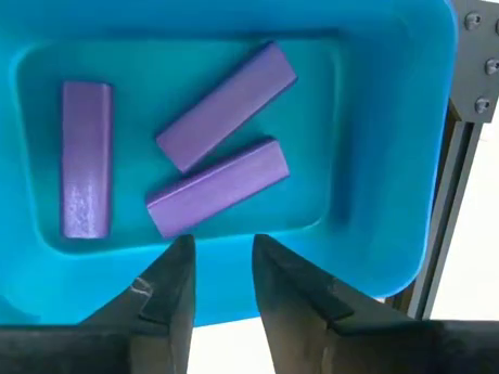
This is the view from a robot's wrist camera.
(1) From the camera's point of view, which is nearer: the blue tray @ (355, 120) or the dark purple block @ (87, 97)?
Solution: The dark purple block.
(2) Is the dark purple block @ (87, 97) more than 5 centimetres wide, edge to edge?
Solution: No.
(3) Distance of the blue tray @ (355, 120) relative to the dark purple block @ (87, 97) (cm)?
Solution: 14.3 centimetres.
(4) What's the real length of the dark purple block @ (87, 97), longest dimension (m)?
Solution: 0.075 metres.
